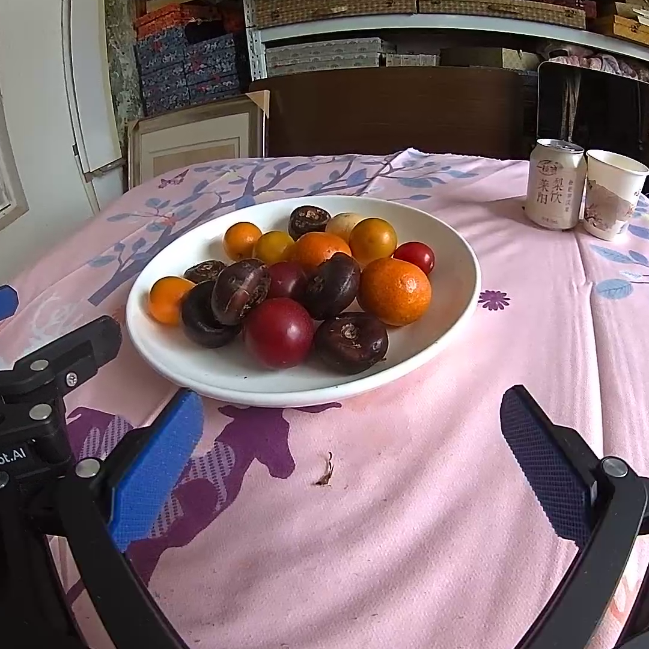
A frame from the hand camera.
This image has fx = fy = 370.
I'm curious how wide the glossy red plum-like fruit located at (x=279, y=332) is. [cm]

4 centimetres, roughly.

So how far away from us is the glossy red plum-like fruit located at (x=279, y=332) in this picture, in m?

It's 0.19 metres away.

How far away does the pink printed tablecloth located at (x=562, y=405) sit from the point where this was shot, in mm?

Roughly 178 millimetres.

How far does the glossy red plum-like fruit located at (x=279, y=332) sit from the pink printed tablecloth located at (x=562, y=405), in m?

It comes to 0.16 metres.

